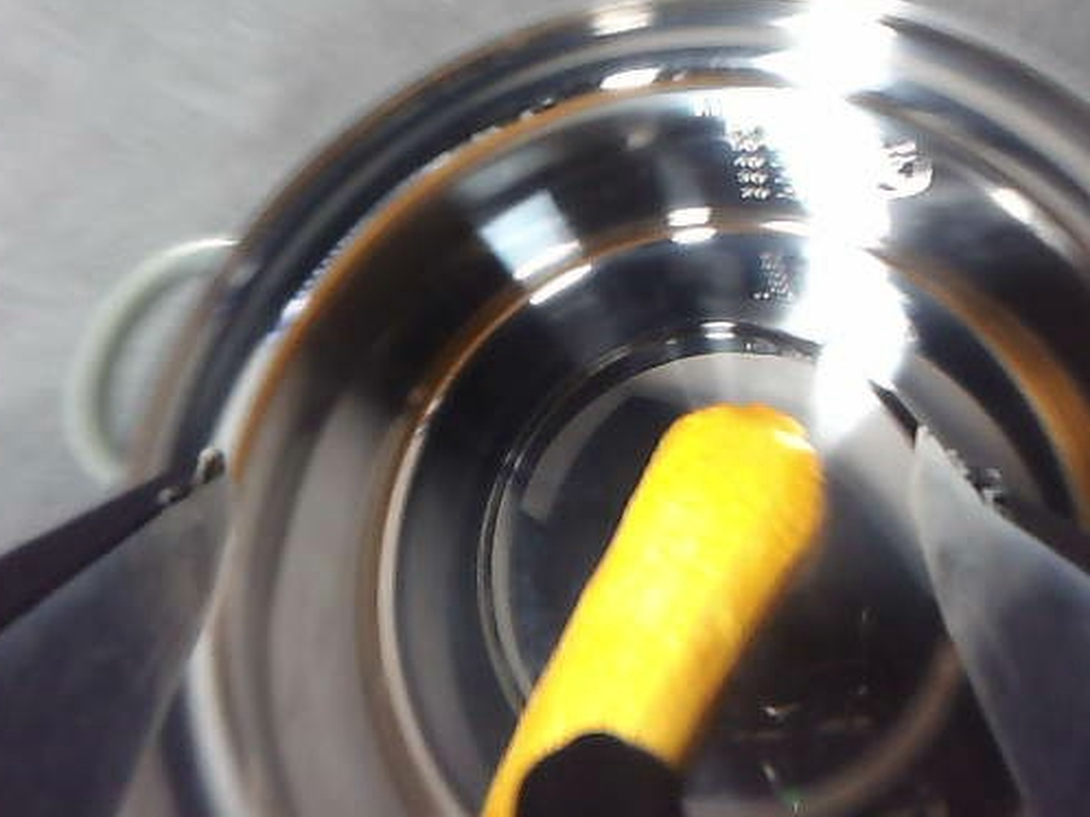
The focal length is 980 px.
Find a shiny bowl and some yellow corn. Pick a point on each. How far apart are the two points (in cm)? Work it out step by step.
Shiny bowl: at (303, 270), depth ~ 23.8 cm
Yellow corn: at (677, 599), depth ~ 22.4 cm
Gap across the image ~ 11.6 cm
Depth gap = 23.8 - 22.4 = 1.4 cm
Straight-line distance = sqrt(gap across the image**2 + depth gap**2) = sqrt(11.6**2 + 1.4**2) = 11.7 cm
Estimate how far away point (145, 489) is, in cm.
11.3
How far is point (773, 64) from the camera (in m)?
0.226
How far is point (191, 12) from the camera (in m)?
0.473
